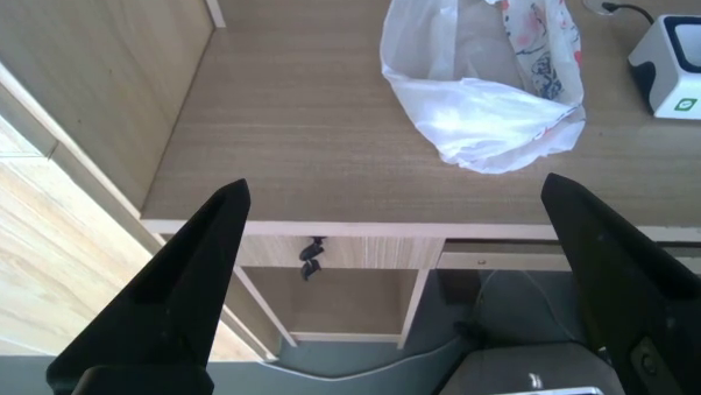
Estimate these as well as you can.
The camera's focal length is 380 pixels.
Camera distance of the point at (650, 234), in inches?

15.3 in

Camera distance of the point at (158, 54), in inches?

17.3 in

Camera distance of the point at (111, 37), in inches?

14.2 in

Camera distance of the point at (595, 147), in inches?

17.4 in

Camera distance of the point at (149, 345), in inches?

3.0 in

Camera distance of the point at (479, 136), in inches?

15.3 in

